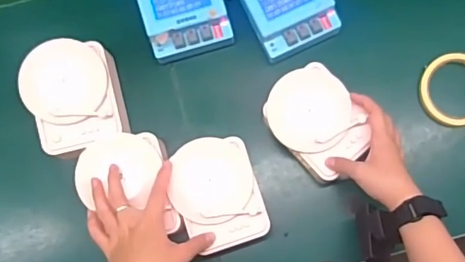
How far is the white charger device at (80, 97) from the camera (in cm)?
60.9
